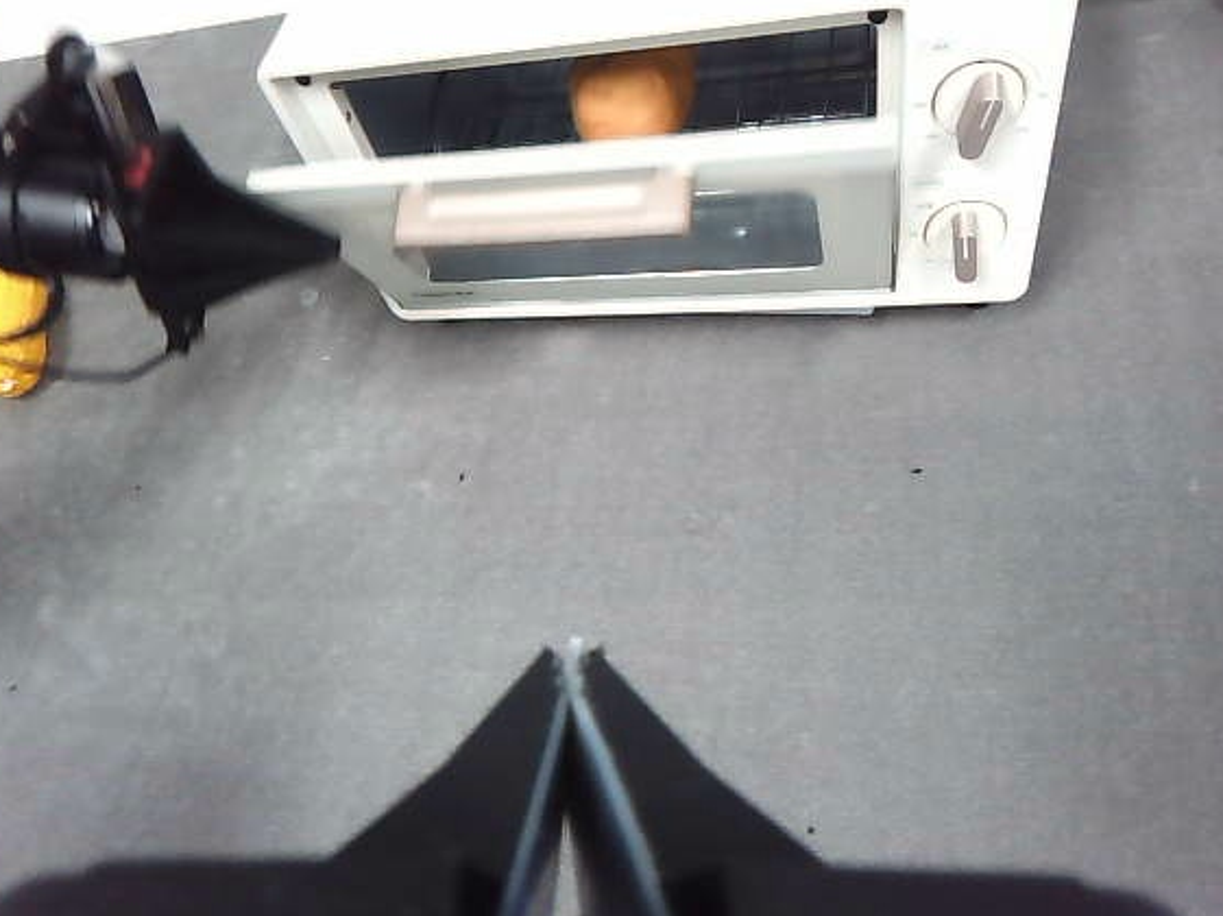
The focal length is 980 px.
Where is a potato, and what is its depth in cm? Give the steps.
Position in the image: (631, 92)
Edges: (571, 101), (688, 89)
Span in the image = √((688 - 571)² + (101 - 89)²) = 118 px
Actual span ≈ 5.8 cm
Depth = focal length · actual span / span in the image = 980 · 5.8 / 118 = 48.2 cm
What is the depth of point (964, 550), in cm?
47.5
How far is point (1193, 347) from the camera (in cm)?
50.8
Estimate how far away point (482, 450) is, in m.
0.575
